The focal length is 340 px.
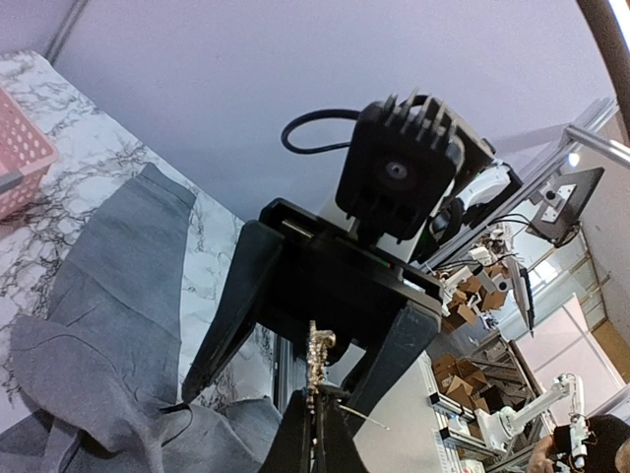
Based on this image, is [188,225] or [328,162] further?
[328,162]

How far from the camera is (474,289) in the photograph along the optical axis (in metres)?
3.877

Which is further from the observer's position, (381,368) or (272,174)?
(272,174)

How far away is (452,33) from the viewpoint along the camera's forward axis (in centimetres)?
54.7

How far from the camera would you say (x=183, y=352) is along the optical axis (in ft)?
1.174

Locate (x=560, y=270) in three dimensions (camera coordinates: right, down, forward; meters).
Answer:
(3.480, 0.555, 3.809)

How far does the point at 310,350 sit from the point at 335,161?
610mm

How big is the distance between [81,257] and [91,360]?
207 mm

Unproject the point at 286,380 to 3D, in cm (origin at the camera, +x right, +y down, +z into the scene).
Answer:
(-3.8, 22.4, 46.9)

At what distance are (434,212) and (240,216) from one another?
2.134 ft

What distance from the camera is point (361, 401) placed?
115 mm

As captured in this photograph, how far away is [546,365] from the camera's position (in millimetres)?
2579

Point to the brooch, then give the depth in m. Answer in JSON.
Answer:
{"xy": [317, 364], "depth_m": 0.090}

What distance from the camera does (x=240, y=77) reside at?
0.589 metres

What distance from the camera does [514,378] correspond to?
102.39 inches

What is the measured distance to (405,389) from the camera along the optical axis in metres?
0.716

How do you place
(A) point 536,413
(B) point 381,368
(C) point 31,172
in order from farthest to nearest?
(A) point 536,413
(C) point 31,172
(B) point 381,368

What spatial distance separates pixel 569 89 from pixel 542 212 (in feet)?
1.059
